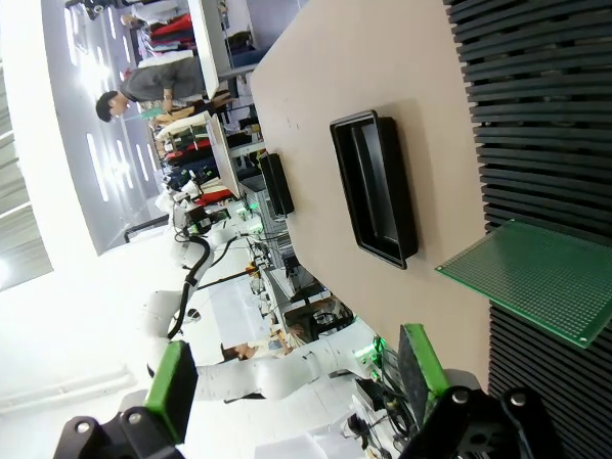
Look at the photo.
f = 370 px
**What distance is there between the green BCB at (553, 277) and the spot at (127, 445)?**
0.22 m

**Say whether the spot at (22, 253) is located less than 6.8 m from the camera that shot this.**
Yes

**What's the depth of the spot at (112, 19) in this frame?**
6.08 m

**What's farther from the viewpoint: the spot at (125, 169) or the green BCB at (553, 277)?**
The spot at (125, 169)

**please estimate depth for the spot at (127, 445)**
0.08 m

**Which is more close to camera, the spot at (557, 360) or the spot at (209, 164)?**
The spot at (557, 360)

